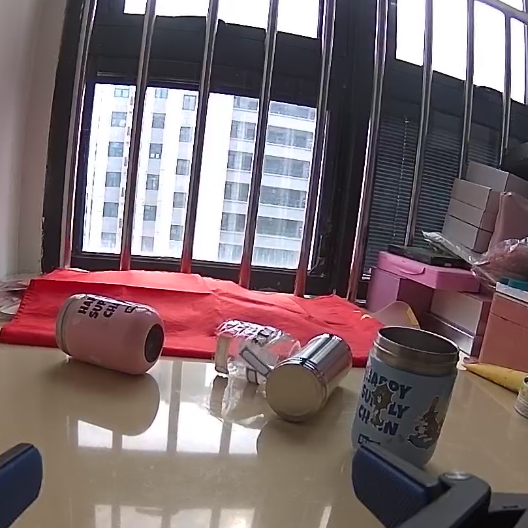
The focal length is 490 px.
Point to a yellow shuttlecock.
yellow shuttlecock not visible
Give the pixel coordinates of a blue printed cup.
[407, 395]
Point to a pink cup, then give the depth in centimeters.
[110, 334], 54 centimetres
